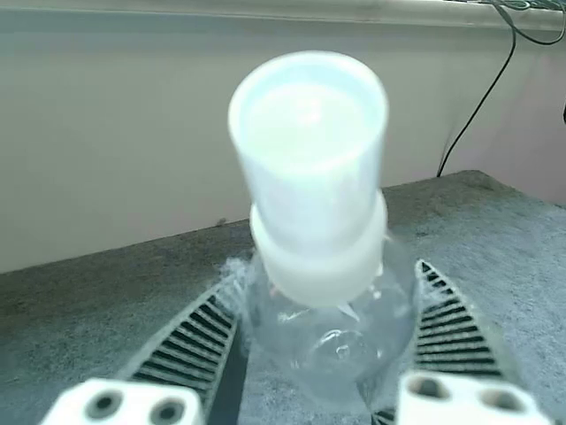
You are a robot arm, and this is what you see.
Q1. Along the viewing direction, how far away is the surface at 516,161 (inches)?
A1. It's 29.0 in away.

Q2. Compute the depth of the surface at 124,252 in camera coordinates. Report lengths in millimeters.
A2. Close to 450 mm.

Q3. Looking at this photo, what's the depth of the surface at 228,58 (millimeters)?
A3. 417 mm, roughly.

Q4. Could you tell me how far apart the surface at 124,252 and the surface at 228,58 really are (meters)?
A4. Roughly 0.241 m in a straight line.

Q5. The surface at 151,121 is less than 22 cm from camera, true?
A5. no

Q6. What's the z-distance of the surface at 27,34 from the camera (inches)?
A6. Maybe 12.8 in.

